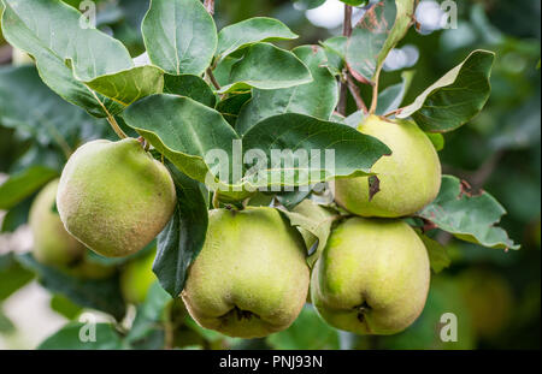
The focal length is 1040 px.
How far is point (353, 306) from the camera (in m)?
0.67
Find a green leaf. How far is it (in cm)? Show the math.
Location: (181, 235)
Edge pixels: (170, 294), (192, 179)
Apparent size = √((192 - 170)² + (294 - 179)²) = 117 px
Physical size ≈ 7.2 cm
Distance = focal length · physical size / apparent size = 1040 · 7.2 / 117 = 64.0 cm
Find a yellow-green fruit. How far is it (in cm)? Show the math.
Location: (248, 274)
Edge pixels: (225, 333), (272, 208)
Apparent size = √((272 - 225)² + (333 - 208)²) = 134 px
Physical size ≈ 8.2 cm
Distance = focal length · physical size / apparent size = 1040 · 8.2 / 134 = 63.6 cm
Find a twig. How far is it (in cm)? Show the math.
Location: (345, 83)
Edge pixels: (342, 114), (348, 5)
Apparent size = √((348 - 342)² + (114 - 5)²) = 109 px
Physical size ≈ 7.8 cm
Distance = focal length · physical size / apparent size = 1040 · 7.8 / 109 = 74.4 cm
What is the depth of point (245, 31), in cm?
66.0
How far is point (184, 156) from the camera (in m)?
0.59
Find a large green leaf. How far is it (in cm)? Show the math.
Location: (308, 150)
Edge pixels: (245, 149), (389, 150)
Apparent size = √((389 - 245)² + (150 - 149)²) = 144 px
Physical size ≈ 8.4 cm
Distance = focal length · physical size / apparent size = 1040 · 8.4 / 144 = 60.7 cm
